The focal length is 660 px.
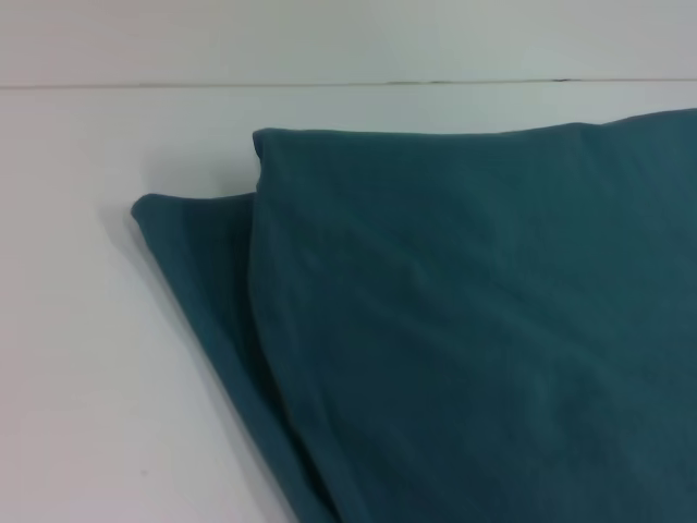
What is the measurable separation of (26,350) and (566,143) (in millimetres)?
290

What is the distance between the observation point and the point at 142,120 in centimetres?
30.1

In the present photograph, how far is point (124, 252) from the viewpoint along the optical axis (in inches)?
9.87

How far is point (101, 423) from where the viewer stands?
0.206 metres

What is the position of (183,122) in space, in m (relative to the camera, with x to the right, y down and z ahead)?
(-0.073, -0.067, 0.309)

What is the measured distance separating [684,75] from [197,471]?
1.692 feet

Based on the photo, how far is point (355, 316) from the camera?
24.0 centimetres

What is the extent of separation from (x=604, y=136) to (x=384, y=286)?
0.214 m

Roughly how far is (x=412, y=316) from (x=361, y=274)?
0.99 inches

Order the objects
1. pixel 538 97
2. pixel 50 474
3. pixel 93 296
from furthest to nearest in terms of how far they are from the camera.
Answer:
pixel 538 97 > pixel 93 296 > pixel 50 474

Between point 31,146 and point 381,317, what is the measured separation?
15.8 cm

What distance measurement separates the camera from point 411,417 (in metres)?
0.220

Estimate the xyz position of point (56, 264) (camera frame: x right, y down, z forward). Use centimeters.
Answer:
(-10.2, -0.1, 23.8)

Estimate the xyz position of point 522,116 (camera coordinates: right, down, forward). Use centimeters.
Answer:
(11.3, -9.4, 41.6)

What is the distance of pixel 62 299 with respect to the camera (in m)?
0.230

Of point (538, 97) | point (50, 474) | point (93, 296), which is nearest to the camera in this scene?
point (50, 474)

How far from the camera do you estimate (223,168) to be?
0.975 feet

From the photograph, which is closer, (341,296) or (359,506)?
(359,506)

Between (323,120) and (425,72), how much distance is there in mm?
100

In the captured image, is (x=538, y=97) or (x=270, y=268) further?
(x=538, y=97)

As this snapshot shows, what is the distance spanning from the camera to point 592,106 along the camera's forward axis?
17.94 inches

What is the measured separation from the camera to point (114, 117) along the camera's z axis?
0.972 feet
